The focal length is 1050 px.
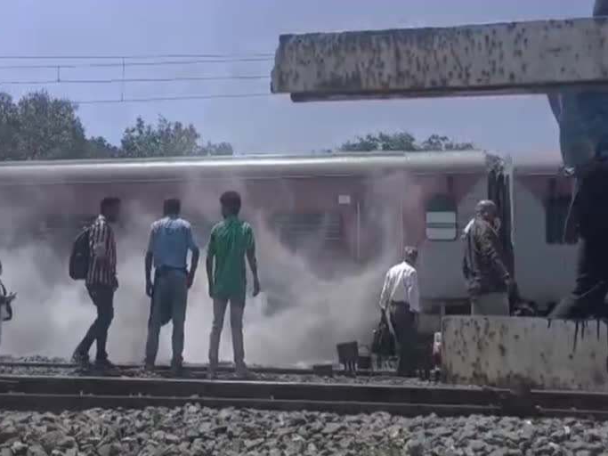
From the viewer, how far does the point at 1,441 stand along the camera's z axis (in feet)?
20.9

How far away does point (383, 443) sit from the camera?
6.09 metres

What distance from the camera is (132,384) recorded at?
7558 mm

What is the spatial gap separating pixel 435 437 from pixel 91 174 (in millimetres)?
9302

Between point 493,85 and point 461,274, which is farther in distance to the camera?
point 461,274

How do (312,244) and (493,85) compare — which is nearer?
(493,85)

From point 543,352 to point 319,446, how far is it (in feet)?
5.99

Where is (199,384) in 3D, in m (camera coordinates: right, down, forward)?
(-0.74, 1.12, 7.51)

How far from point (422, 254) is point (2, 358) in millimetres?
5837

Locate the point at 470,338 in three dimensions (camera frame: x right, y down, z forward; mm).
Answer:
(765, 509, 4847)

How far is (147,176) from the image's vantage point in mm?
14159

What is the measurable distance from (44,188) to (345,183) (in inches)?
168

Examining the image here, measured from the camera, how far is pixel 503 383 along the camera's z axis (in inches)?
195

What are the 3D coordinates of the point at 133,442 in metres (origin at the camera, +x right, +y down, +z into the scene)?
(-1.01, 1.28, 6.26)

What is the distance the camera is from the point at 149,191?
14113mm

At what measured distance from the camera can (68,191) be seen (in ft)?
47.3

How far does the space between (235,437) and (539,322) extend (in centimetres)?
228

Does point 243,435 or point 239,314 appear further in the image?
point 239,314

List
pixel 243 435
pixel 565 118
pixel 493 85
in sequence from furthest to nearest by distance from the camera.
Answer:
1. pixel 565 118
2. pixel 243 435
3. pixel 493 85

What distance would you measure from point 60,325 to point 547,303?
6.65 m

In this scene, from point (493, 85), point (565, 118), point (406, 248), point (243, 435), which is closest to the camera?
point (493, 85)

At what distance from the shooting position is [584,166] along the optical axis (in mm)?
6658

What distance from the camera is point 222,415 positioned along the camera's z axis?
672cm
